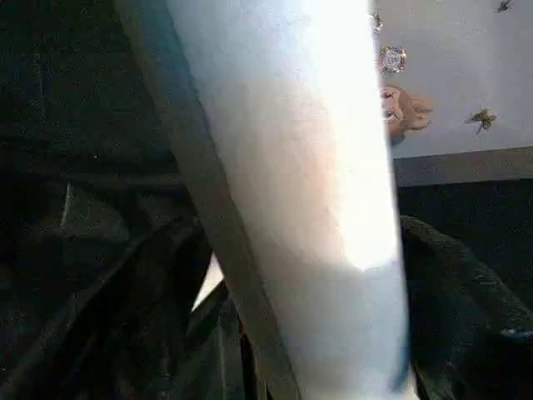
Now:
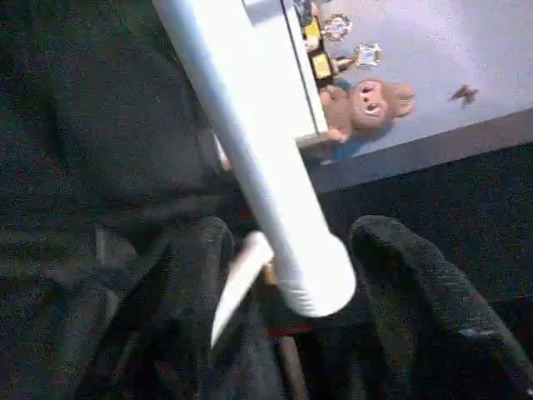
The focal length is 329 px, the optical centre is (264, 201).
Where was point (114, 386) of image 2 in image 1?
on the gripper
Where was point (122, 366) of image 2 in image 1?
on the gripper
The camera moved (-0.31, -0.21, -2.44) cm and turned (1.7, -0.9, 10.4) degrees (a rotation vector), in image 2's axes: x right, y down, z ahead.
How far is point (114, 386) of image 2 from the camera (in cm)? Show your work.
In image 1: it moves with the camera, so can't triangulate
Estimated depth ≈ 5.5 cm
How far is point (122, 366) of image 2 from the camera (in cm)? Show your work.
In image 1: it moves with the camera, so can't triangulate
Estimated depth ≈ 5.7 cm
